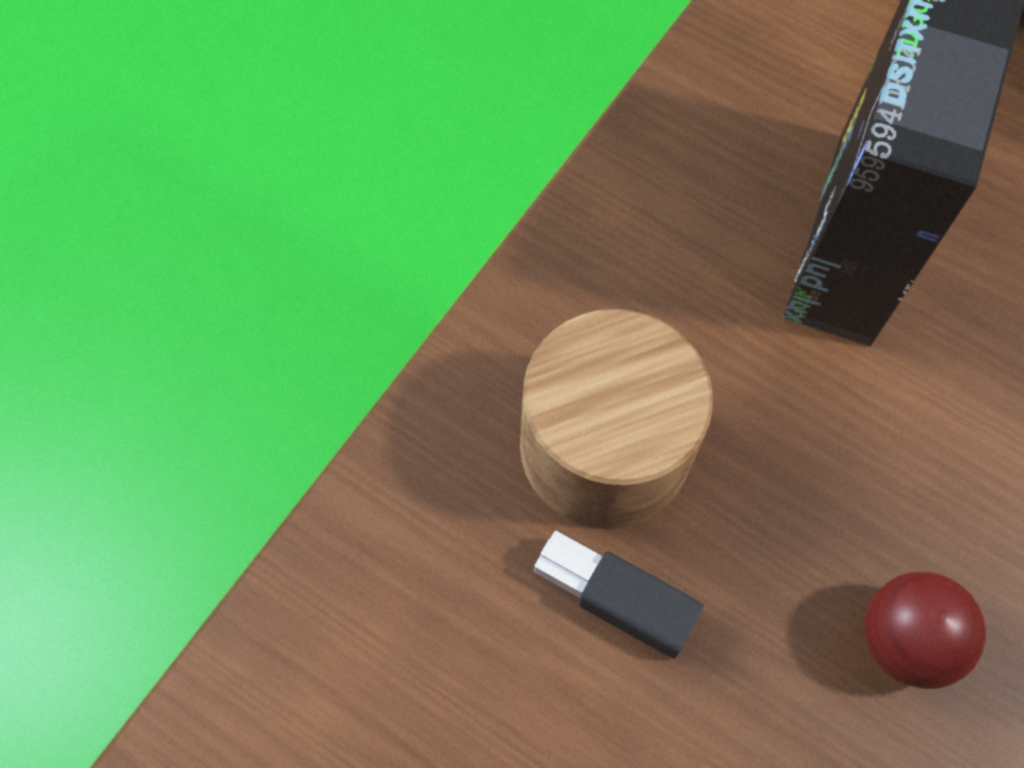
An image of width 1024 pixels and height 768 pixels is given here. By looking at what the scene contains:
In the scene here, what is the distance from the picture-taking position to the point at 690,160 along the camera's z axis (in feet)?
1.32

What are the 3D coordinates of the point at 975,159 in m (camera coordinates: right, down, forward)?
(0.111, -0.054, 0.296)

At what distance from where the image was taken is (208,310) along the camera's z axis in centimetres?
140.8

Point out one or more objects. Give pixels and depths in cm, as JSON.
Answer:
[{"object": "ball", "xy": [925, 630], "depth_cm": 31.4}, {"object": "box", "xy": [904, 162], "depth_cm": 29.6}]

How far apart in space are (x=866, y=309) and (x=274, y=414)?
1.07 m

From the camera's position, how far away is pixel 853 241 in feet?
1.09

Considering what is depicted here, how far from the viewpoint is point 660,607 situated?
1.090ft

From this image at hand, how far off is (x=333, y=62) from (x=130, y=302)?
397 mm

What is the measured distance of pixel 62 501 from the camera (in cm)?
131.7

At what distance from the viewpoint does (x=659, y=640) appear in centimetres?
33.0

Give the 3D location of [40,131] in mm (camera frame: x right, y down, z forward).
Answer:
(-570, -305, 1499)

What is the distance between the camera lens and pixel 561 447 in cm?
31.9

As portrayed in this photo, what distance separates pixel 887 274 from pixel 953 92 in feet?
0.18

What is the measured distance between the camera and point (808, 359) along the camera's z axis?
14.78 inches

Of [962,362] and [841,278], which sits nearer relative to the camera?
[841,278]

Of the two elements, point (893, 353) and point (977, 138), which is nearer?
point (977, 138)

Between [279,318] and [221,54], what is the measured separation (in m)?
0.38

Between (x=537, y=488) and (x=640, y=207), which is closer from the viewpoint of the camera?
(x=537, y=488)
